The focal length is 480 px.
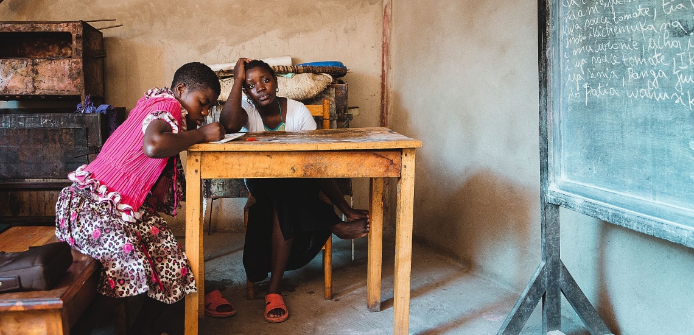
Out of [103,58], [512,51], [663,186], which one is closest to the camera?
[663,186]

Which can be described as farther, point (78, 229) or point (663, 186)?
point (78, 229)

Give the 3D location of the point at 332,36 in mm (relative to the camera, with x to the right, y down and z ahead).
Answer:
(-124, -1081, 3992)

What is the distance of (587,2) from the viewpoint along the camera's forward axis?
5.38 ft

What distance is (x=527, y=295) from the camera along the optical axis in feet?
6.41

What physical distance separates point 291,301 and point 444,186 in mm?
1307

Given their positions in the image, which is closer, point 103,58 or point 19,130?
point 19,130

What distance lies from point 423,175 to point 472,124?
705mm

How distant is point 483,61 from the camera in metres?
2.76

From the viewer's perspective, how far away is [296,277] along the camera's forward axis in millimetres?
2924

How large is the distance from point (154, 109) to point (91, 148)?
1669 mm

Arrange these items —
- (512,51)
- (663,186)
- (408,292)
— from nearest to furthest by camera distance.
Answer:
1. (663,186)
2. (408,292)
3. (512,51)

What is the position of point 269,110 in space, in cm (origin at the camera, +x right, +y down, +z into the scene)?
(-44, -32, 274)

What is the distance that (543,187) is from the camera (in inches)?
75.7

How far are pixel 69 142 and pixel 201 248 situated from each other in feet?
5.87

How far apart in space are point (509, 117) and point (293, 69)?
4.97ft

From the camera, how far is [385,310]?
2443 millimetres

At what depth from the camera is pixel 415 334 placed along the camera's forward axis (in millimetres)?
2160

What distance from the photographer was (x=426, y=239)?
11.5ft

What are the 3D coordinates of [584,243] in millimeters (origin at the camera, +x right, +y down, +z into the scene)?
(1073, 345, 2176)

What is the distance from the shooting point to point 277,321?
7.47 feet

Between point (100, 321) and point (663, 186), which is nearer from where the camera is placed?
point (663, 186)

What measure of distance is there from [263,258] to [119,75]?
87.2 inches
